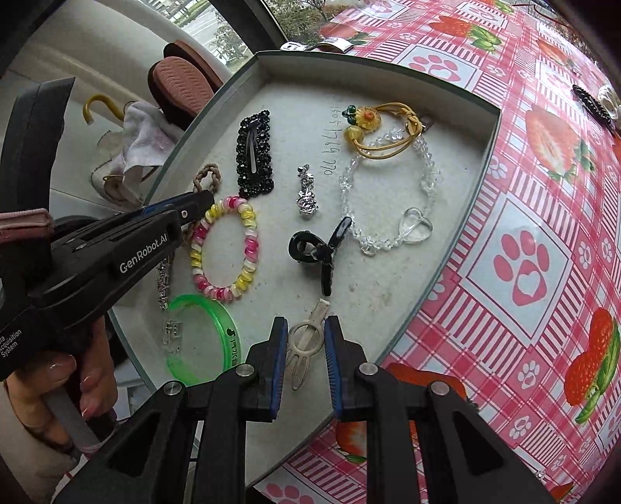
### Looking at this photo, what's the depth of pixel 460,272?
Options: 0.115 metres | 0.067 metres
0.115 metres

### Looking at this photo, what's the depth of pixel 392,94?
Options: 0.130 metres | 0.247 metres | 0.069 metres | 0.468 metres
0.130 metres

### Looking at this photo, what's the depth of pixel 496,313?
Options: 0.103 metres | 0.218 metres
0.103 metres

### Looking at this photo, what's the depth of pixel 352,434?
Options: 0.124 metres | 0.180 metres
0.124 metres

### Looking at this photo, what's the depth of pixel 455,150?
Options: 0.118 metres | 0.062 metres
0.118 metres

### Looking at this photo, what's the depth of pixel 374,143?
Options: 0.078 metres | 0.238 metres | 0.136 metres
0.136 metres

